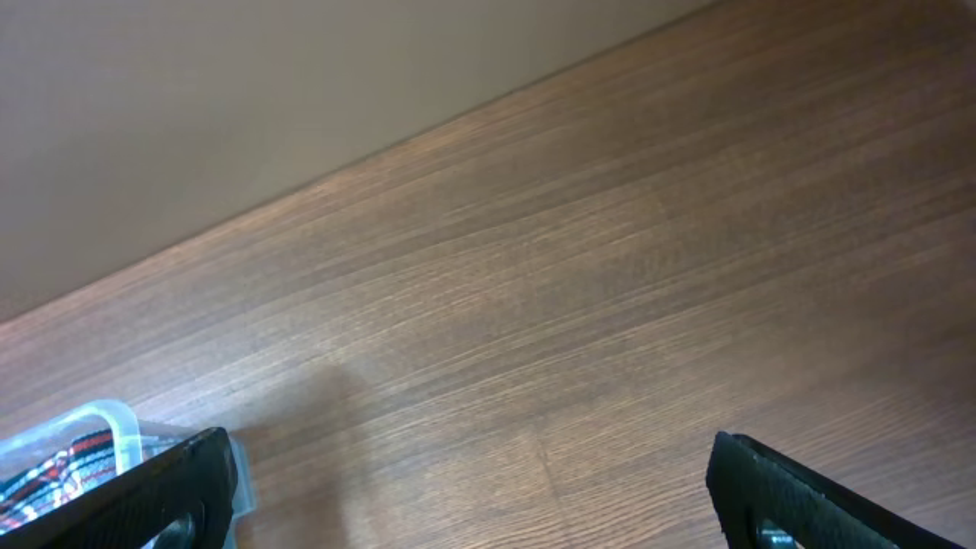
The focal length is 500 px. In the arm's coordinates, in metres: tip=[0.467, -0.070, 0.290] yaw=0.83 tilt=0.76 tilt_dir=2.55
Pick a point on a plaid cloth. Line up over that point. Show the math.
Plaid cloth: at (77, 470)
Going straight down, the gripper lands at: (539, 442)
Gap right in the picture ≈ -0.278 m
Gap up in the picture ≈ -0.019 m
Picture right, in the arm's axes = (cos(yaw), sin(yaw)) = (cos(0.83), sin(0.83)) = (0.675, 0.738)
Picture up, in the arm's axes = (-sin(yaw), cos(yaw)) = (-0.738, 0.675)
Move = gap right · picture right + gap up · picture up = -0.278 · (0.675, 0.738) + (-0.019) · (-0.738, 0.675) = (-0.174, -0.218) m
Goal = tip + move = (0.467, -0.070) + (-0.174, -0.218) = (0.293, -0.288) m
Length of the move = √((-0.174)² + (-0.218)²) = 0.279 m
Lined up to begin with (within 0.02 m)? 0.279 ≥ 0.02, so no
